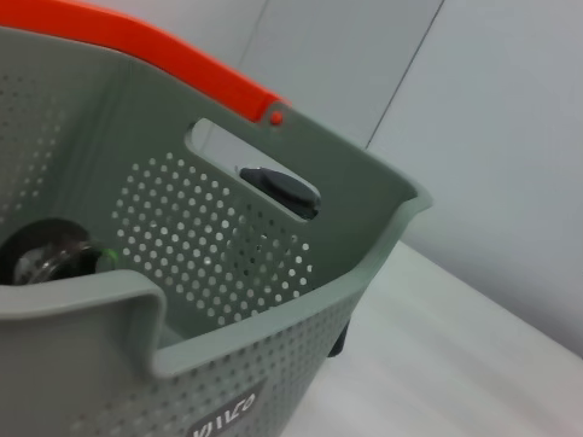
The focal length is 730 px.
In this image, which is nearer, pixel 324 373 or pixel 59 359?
pixel 59 359

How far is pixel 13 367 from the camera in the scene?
174 millimetres

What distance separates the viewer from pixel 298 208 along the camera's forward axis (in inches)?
21.56

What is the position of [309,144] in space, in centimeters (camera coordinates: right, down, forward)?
(1.2, -4.8, 47.2)

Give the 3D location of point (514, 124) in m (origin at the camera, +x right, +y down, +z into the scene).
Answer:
(0.279, -0.117, 0.924)

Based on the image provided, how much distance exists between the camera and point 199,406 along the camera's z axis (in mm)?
272

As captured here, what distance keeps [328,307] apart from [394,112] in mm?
709

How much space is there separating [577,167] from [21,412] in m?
0.833

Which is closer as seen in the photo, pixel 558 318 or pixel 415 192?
pixel 415 192

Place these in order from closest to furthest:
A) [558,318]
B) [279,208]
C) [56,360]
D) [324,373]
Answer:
[56,360] < [279,208] < [324,373] < [558,318]

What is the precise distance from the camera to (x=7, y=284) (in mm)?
422

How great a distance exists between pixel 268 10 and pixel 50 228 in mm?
323

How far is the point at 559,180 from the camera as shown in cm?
91.1

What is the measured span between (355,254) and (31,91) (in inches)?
8.91

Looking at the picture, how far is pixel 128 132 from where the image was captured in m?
0.517

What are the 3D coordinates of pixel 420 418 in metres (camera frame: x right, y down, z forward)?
(0.102, 0.158, 0.589)

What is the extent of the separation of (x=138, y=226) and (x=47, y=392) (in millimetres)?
347

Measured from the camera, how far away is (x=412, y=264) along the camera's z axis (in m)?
0.921

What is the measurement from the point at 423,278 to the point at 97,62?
53.2cm

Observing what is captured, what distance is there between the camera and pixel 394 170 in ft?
1.457

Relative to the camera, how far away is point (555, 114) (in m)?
0.902

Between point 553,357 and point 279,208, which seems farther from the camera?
point 553,357

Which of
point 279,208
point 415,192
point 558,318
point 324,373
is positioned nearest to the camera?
point 415,192
